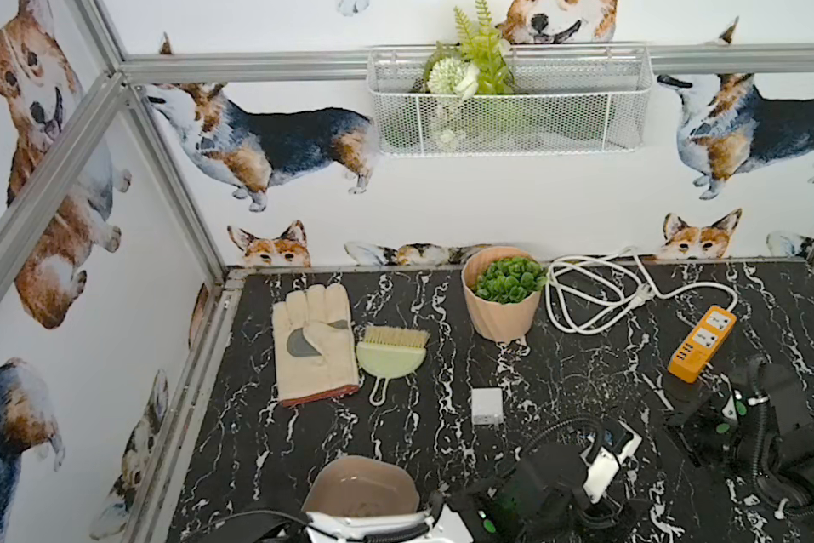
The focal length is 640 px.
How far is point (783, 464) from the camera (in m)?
0.618
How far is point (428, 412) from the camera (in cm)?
103.3
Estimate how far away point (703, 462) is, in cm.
73.8
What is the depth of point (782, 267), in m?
1.248
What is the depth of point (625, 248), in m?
1.259
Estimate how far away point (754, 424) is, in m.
0.612
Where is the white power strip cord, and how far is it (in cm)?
(584, 295), 115.1 cm
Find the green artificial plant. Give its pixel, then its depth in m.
(509, 278), 1.027 m
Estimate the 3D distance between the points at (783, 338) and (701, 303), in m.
0.154
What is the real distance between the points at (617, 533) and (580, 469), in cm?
13.2
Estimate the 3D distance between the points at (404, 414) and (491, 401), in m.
0.143
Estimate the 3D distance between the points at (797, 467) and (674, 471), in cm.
37.6
